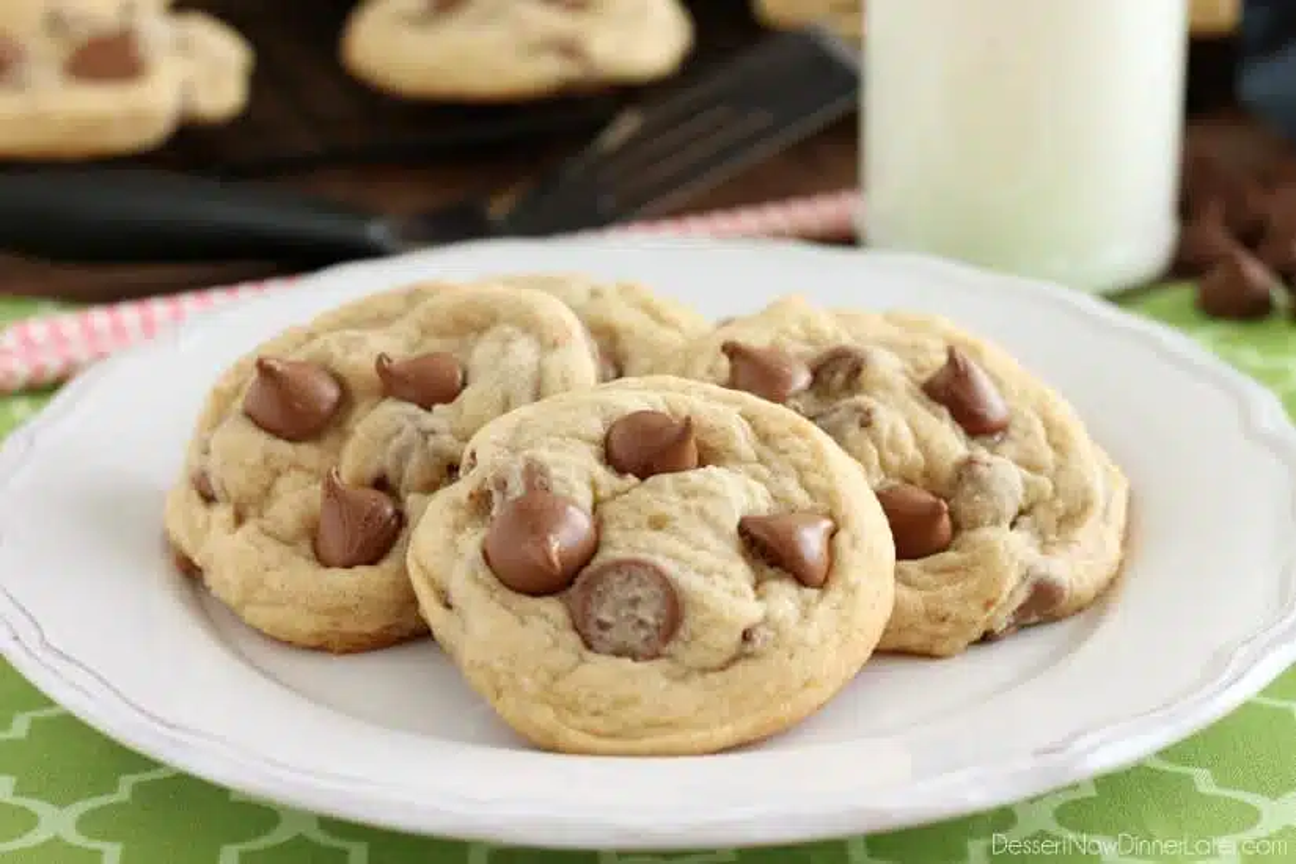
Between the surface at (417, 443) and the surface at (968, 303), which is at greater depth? the surface at (968, 303)
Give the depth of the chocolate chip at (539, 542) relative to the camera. 41.6 cm
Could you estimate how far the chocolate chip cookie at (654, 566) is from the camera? 41.6 cm
